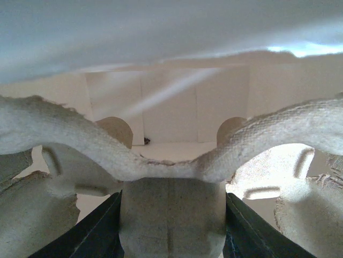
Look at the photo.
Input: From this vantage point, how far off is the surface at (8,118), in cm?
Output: roughly 6.7 cm
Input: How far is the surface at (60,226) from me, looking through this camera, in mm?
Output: roughly 108 mm
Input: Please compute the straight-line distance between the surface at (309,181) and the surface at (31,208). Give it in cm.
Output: roughly 14.3 cm
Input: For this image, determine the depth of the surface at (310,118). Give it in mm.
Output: roughly 70 mm
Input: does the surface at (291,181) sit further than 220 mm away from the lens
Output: no
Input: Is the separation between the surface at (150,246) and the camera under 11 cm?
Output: yes
